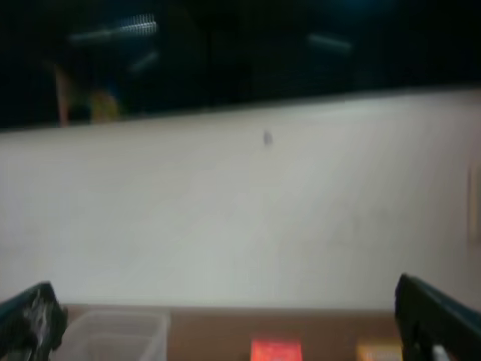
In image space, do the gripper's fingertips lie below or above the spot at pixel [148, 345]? above
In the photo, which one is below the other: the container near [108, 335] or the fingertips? the container near [108, 335]
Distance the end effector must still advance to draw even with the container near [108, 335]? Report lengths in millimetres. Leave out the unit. 246
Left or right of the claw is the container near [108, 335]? left
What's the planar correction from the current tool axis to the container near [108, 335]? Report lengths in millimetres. left by 147 and down by 312
